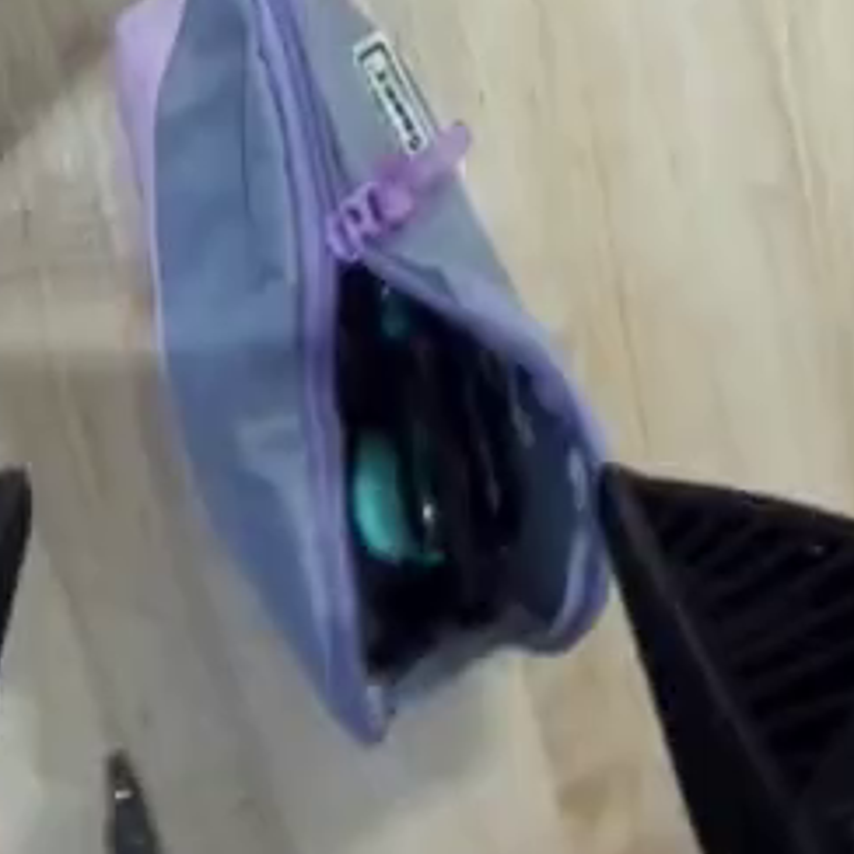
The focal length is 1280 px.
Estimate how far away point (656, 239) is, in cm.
42.3
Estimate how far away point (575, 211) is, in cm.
41.7
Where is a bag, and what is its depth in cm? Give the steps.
Location: (390, 425)
Edge pixels: (171, 398), (495, 255)
Size in the image = sqrt((495 - 171)^2 + (398 - 255)^2) = 354 px
True size: about 9.7 cm
Distance = focal length * true size / size in the image = 1280 * 9.7 / 354 = 35.1 cm
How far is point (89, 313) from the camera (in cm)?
38.9
